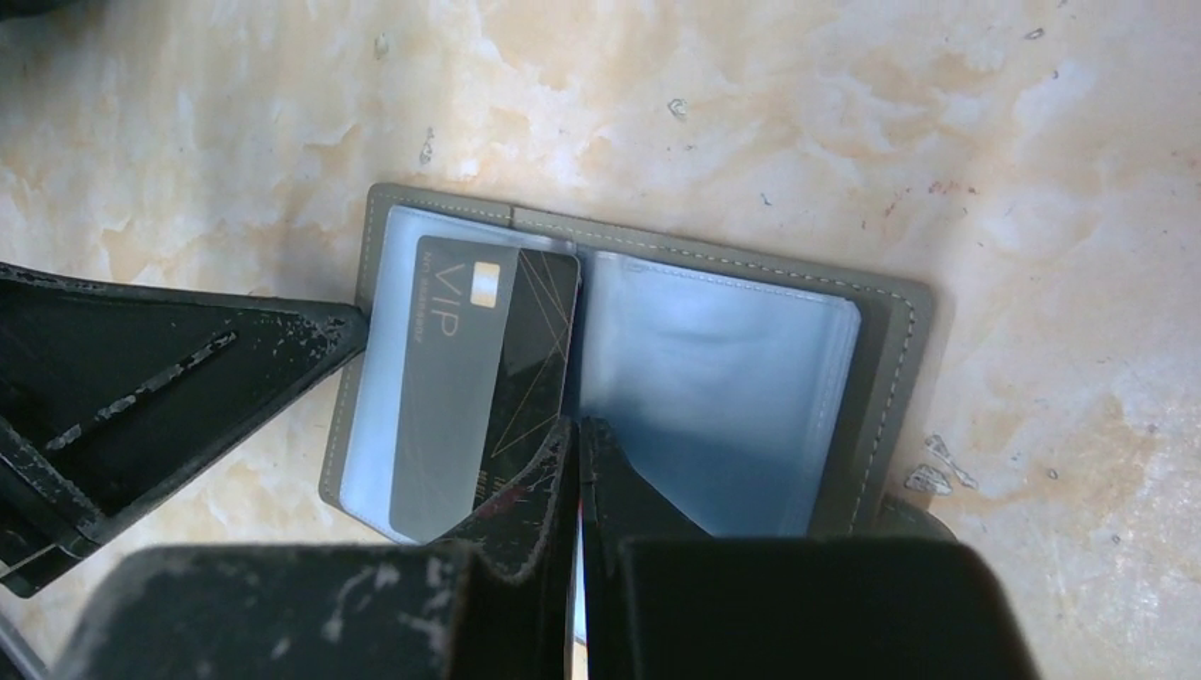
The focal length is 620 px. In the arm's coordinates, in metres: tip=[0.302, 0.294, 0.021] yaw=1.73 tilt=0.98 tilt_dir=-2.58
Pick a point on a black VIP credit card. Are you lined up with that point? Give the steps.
Black VIP credit card: pixel (493, 291)
Going straight down, the gripper lands at: (598, 425)
Gap right in the picture ≈ -0.026 m
Gap up in the picture ≈ 0.034 m
Picture right, in the arm's axes = (cos(yaw), sin(yaw)) = (cos(1.73), sin(1.73)) = (-0.159, 0.987)
Picture up, in the arm's axes = (-sin(yaw), cos(yaw)) = (-0.987, -0.159)
Move = gap right × picture right + gap up × picture up = -0.026 × (-0.159, 0.987) + 0.034 × (-0.987, -0.159) = (-0.029, -0.031) m
Goal = tip + move = (0.302, 0.294) + (-0.029, -0.031) = (0.273, 0.263) m
Length of the move = √((-0.029)² + (-0.031)²) = 0.042 m
Lined up (within 0.02 m)? 0.042 ≥ 0.02, so no
